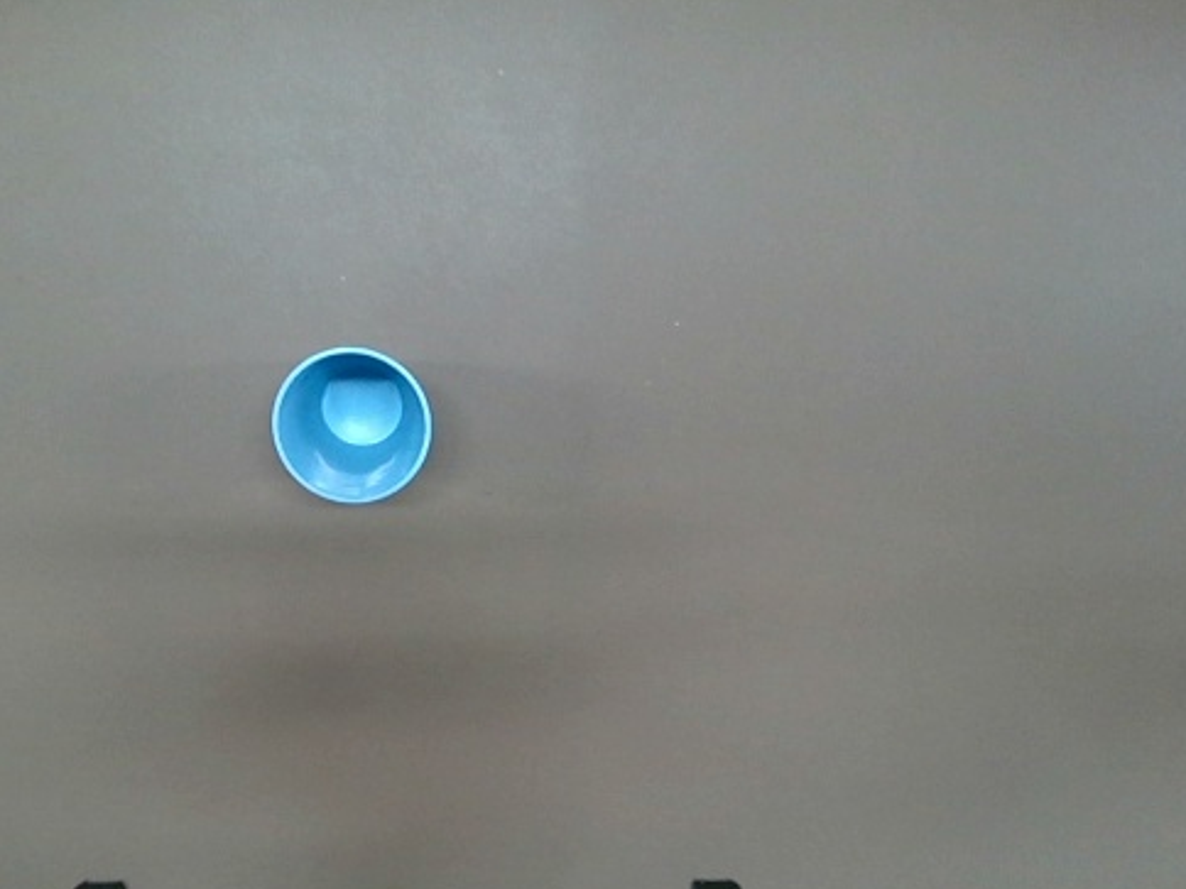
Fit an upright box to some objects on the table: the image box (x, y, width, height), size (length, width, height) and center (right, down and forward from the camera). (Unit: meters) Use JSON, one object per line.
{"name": "blue cup", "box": [272, 348, 159, 157], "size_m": [0.085, 0.082, 0.055], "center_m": [-0.138, -0.013, 0.543]}

